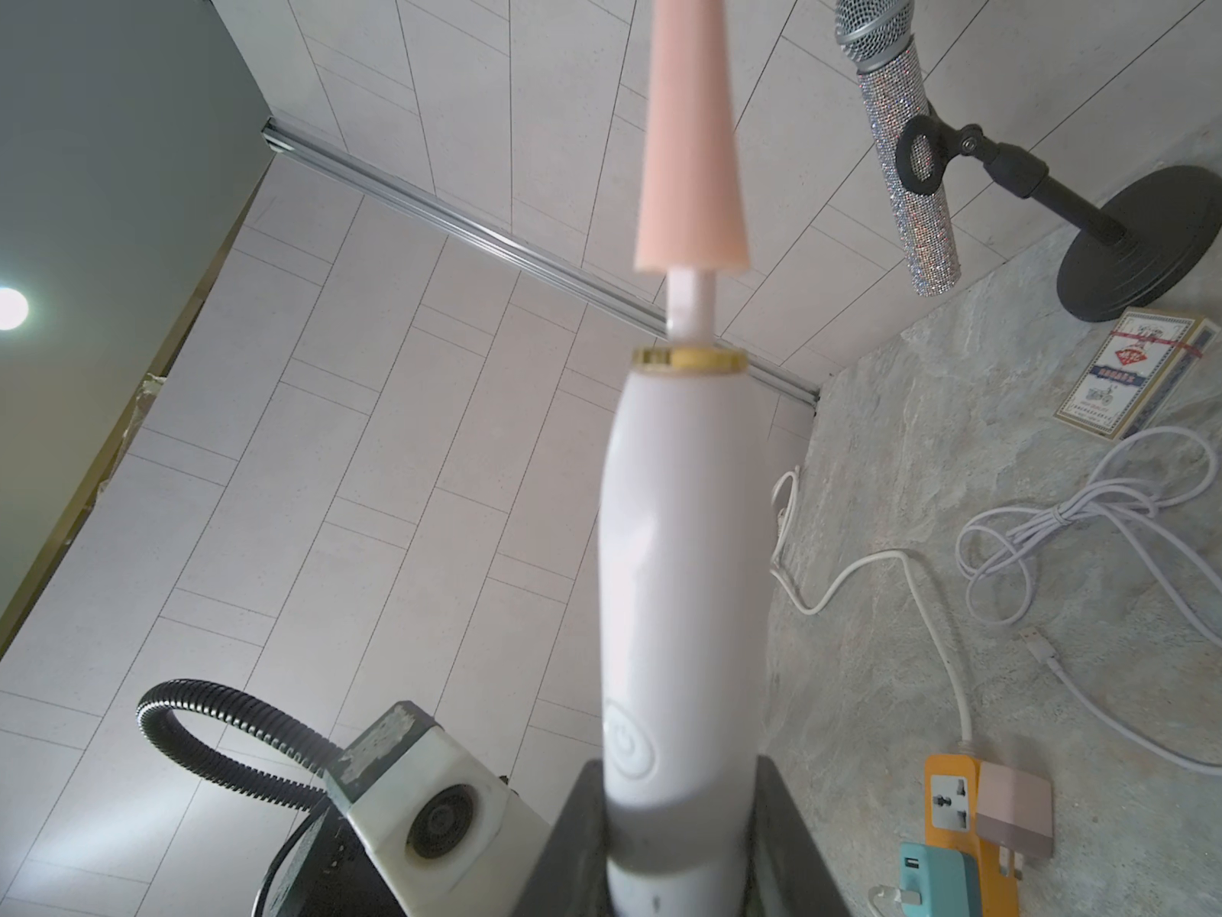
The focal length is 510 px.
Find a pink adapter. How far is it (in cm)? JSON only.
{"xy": [1011, 808], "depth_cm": 33.8}
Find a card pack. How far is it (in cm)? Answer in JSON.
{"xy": [1125, 373], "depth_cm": 37.9}
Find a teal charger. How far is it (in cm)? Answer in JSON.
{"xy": [935, 880], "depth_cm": 33.1}
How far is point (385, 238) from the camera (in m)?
0.820
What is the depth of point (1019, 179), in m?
0.389
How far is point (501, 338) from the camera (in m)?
0.844
